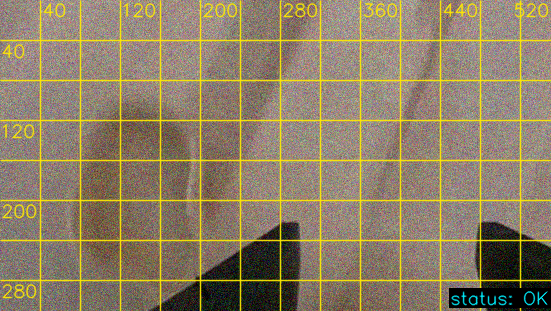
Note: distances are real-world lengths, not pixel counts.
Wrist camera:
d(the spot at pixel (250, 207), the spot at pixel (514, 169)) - 9 cm
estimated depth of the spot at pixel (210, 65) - 17 cm
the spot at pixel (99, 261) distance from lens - 16 cm
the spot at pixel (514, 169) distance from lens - 16 cm
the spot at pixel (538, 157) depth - 16 cm
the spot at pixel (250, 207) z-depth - 16 cm
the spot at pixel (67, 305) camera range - 16 cm
